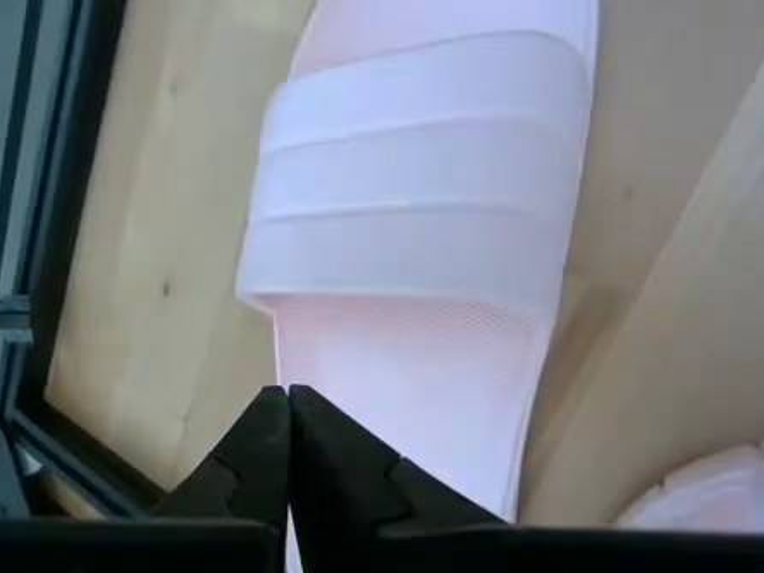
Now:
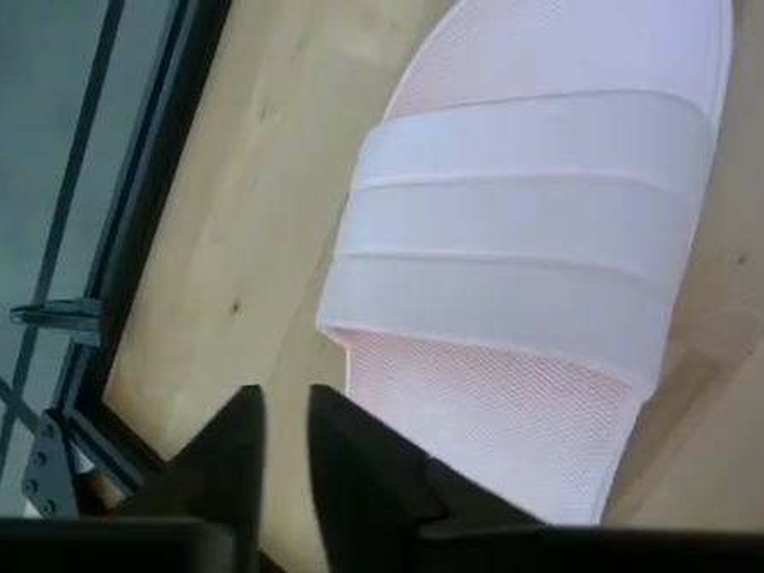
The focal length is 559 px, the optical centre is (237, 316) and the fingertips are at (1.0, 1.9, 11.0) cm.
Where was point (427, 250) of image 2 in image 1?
[334, 206]
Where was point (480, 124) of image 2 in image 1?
[372, 77]
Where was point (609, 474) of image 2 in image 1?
[524, 412]
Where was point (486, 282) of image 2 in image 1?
[392, 233]
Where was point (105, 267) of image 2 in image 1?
[31, 261]
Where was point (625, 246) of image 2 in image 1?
[516, 185]
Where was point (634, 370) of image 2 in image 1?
[535, 304]
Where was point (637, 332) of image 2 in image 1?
[533, 267]
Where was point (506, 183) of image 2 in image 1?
[402, 133]
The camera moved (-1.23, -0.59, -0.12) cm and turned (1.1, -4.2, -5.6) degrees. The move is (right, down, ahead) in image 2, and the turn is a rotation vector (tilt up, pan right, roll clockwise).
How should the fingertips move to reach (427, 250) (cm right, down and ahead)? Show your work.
Same point in image 1: (334, 206)
Lens distortion: small
With the camera's turn undone = (334, 206) rotated by (-1.1, 4.2, 5.6) degrees = (386, 228)
Shift in x = 386 - 427 = -41 px
Pixels from centre = 386 - 237 = 149 px
Depth = (focal length * move right - pixels from centre * move ahead) / shift = (559 * (-1.23) - 149 * (-0.12)) / (-41) = (-687.57 - (-17.88)) / (-41) = -669.69 / (-41) = 16.3 cm
Right of the camera = (x - centre x) * depth / focal length = (427 - 237) * 16.3 / 559 = 5.5 cm
Down from the camera = (y - centre y) * depth / focal length = (250 - 316) * 16.3 / 559 = -1.9 cm
From the fingertips = (right, down, depth) - fingertips = (5.5, -1.9, 16.3) - (1.0, 1.9, 11.0) = (4.5, -3.8, 5.3) cm
Between the fingers? no
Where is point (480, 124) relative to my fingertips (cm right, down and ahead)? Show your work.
Same point in image 1: (372, 77)
Lens distortion: small
With the camera's turn undone = (372, 77) rotated by (-1.1, 4.2, 5.6) degrees = (438, 101)
Shift in x = 438 - 480 = -42 px
Pixels from centre = 438 - 237 = 201 px
Depth = (focal length * move right - pixels from centre * move ahead) / shift = (559 * (-1.23) - 201 * (-0.12)) / (-42) = (-687.57 - (-24.12)) / (-42) = -663.45 / (-42) = 15.8 cm
Right of the camera = (x - centre x) * depth / focal length = (480 - 237) * 15.8 / 559 = 6.9 cm
Down from the camera = (y - centre y) * depth / focal length = (124 - 316) * 15.8 / 559 = -5.4 cm
From the fingertips = (right, down, depth) - fingertips = (6.9, -5.4, 15.8) - (1.0, 1.9, 11.0) = (5.9, -7.3, 4.8) cm
Between the fingers? no
